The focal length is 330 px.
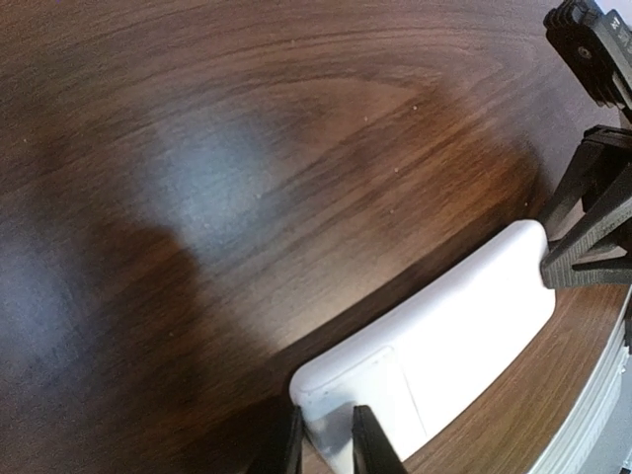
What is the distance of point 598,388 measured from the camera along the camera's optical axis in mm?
236

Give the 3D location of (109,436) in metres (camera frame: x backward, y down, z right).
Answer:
(-0.076, 0.059, -0.066)

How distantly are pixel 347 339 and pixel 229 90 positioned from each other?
90 mm

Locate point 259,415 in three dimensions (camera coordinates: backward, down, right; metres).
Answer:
(-0.097, 0.055, -0.021)

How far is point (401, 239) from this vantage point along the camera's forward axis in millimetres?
120

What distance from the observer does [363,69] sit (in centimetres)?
11.4

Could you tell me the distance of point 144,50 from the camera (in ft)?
0.265

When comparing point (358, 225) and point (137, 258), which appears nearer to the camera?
point (137, 258)

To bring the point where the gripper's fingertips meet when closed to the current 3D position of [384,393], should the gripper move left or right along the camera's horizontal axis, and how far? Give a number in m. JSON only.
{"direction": "right", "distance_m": 0.018}

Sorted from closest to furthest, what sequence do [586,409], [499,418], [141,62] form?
[141,62] → [499,418] → [586,409]

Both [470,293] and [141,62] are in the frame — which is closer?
[141,62]

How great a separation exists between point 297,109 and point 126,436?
0.390ft

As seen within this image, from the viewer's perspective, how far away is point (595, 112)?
0.750ft

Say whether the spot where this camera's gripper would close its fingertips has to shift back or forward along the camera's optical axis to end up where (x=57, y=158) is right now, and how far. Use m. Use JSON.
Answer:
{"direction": "back", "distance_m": 0.022}

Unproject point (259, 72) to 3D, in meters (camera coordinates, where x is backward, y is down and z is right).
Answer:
(-0.097, -0.057, -0.021)

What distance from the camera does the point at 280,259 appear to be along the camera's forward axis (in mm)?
101

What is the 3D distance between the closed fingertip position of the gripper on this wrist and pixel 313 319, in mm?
32

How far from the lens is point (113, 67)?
0.252ft

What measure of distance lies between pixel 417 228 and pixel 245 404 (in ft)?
0.287

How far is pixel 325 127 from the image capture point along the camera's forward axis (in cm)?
10.7

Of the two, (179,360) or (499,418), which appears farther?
(499,418)

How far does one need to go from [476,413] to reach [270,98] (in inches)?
6.68

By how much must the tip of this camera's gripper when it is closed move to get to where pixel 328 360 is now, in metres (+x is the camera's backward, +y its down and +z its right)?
(-0.003, -0.019, 0.000)

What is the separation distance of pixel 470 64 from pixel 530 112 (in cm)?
5.8

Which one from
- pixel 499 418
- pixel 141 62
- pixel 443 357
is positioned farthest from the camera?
pixel 499 418

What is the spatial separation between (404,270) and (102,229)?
0.101 metres

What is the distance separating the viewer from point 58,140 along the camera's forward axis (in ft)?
0.234
